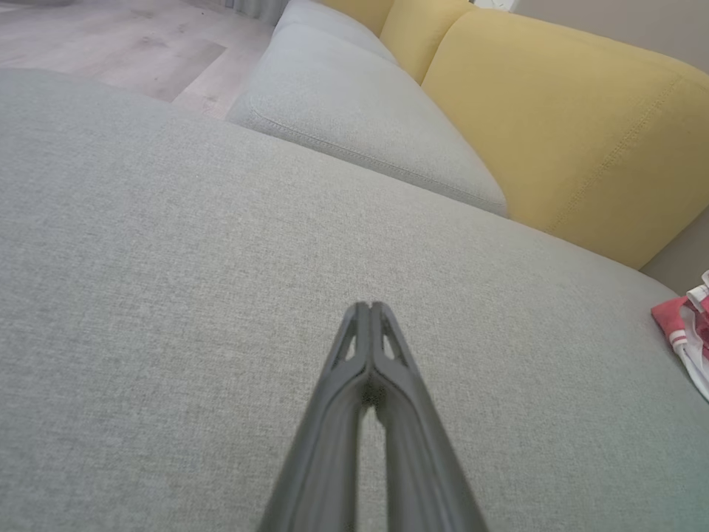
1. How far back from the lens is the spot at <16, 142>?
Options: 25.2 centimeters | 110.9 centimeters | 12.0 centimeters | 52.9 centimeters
25.2 centimeters
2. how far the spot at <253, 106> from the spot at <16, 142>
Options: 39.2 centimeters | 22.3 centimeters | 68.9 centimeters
39.2 centimeters
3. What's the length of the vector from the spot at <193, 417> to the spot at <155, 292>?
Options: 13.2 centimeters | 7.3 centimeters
7.3 centimeters
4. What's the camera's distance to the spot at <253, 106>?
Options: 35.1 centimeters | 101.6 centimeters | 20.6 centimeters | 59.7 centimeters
59.7 centimeters
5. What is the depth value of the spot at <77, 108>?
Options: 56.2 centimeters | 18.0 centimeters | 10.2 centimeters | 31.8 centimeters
31.8 centimeters
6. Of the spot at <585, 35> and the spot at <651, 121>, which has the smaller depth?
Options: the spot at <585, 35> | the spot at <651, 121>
the spot at <651, 121>
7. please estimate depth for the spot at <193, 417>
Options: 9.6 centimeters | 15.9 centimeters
15.9 centimeters
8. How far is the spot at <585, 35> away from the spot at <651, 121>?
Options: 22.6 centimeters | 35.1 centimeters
35.1 centimeters
